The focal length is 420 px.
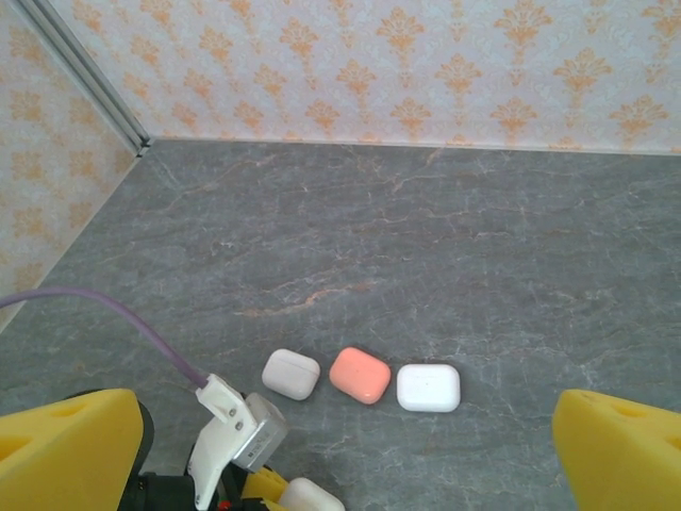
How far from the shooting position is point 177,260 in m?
0.601

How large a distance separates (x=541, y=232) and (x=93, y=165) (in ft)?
2.569

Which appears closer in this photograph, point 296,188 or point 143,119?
point 296,188

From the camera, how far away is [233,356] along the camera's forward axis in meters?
0.485

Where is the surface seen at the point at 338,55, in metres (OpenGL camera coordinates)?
(-0.008, 0.270, -0.571)

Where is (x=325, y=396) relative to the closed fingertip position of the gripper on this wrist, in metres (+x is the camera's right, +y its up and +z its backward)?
(-0.021, -0.115, -0.337)

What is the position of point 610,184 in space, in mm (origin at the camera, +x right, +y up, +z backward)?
(322, 82, -501)

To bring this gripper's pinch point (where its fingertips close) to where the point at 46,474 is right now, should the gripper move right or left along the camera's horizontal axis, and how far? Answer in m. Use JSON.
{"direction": "left", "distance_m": 0.048}

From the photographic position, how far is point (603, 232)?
46.5cm

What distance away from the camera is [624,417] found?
0.075 metres

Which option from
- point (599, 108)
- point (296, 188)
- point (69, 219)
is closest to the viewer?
point (599, 108)

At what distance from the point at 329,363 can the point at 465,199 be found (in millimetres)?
272

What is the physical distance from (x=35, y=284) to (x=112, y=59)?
1.317 feet

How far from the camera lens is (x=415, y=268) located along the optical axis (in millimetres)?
496

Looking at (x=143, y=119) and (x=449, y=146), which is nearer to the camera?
(x=449, y=146)

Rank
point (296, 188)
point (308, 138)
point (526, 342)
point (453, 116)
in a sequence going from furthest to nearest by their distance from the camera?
point (308, 138), point (296, 188), point (453, 116), point (526, 342)

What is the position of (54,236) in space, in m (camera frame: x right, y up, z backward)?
(-0.518, 0.027, -0.735)

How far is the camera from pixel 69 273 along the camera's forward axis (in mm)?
640

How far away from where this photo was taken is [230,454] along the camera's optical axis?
282mm

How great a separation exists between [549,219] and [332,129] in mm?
362

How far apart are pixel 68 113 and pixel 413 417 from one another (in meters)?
0.766

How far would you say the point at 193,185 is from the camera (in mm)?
696

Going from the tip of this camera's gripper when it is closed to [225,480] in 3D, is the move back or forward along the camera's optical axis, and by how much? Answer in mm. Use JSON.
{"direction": "forward", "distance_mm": 230}

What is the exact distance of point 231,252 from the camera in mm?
583

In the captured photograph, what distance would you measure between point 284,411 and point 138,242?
37.9 cm

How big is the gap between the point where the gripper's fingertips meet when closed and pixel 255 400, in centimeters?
23.0

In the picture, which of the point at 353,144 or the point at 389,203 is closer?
the point at 389,203
